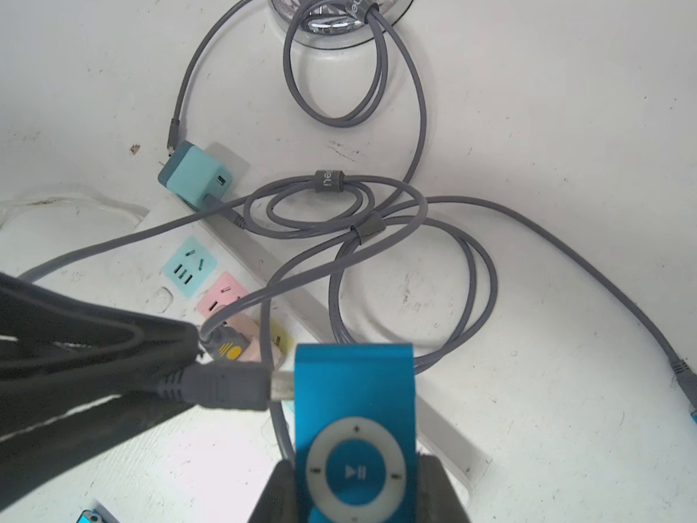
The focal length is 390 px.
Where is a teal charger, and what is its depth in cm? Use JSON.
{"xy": [194, 175], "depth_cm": 32.4}
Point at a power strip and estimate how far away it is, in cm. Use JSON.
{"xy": [442, 437], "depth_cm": 26.4}
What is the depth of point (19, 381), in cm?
8.1
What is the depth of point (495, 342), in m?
0.27
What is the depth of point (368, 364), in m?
0.10
